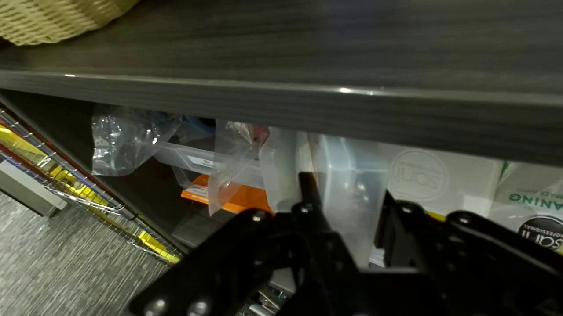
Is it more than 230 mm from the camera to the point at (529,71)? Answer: no
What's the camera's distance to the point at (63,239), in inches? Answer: Around 110.0 in.
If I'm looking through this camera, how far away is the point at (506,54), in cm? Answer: The point at (506,54) sits about 10.1 cm away.
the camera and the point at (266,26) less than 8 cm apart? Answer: no
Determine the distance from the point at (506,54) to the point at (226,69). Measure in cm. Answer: It comes to 11.1 cm.
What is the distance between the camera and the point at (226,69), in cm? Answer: Its depth is about 15.5 cm.
